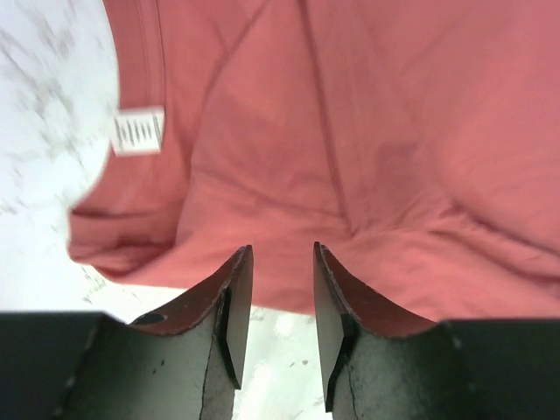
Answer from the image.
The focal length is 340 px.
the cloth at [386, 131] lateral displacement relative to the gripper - right by 7.5 centimetres
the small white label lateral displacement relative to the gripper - left by 9.5 centimetres
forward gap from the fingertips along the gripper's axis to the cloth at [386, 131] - 12.0 centimetres
